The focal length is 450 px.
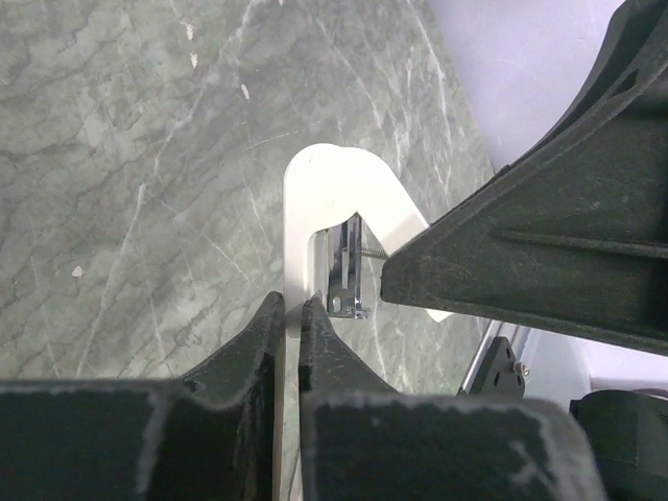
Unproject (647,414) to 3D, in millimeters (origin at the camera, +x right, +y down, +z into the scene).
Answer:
(197, 104, 288)

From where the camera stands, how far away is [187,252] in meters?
0.207

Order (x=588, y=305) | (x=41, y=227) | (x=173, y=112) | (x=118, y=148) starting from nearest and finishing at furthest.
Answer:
(x=588, y=305), (x=41, y=227), (x=118, y=148), (x=173, y=112)

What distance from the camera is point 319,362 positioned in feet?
0.294

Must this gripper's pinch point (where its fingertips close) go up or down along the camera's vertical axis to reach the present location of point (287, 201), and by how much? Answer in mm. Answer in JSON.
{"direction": "up", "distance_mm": 34}

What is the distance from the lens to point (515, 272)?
12.5cm

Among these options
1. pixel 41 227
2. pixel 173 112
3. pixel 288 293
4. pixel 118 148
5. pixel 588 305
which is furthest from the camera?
pixel 173 112

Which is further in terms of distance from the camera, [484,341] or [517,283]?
[484,341]

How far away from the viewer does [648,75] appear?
0.105 metres

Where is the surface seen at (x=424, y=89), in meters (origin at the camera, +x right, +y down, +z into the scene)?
(0.077, -0.139, 0.391)

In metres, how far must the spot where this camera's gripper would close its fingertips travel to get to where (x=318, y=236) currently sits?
0.025

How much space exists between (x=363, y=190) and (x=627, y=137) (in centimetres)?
6.9

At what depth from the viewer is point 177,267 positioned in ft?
0.664

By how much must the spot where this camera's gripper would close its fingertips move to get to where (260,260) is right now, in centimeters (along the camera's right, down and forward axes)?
(-2.7, -1.3, 8.9)

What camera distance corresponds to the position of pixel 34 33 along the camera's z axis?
0.169 metres

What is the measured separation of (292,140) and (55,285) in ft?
0.497

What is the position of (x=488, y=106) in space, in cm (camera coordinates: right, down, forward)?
(16.9, -15.6, 49.7)

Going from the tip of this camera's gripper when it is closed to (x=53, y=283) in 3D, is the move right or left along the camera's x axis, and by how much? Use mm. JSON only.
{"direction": "left", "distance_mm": 93}

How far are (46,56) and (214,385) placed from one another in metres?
0.165

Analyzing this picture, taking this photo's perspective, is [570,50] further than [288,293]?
Yes

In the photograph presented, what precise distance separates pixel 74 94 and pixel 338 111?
16.7 centimetres

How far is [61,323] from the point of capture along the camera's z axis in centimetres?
16.4

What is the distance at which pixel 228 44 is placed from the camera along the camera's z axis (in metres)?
0.238

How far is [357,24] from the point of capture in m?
0.328

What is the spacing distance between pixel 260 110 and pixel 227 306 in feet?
0.363

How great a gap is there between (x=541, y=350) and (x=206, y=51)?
1.513ft

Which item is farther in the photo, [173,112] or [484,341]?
[484,341]
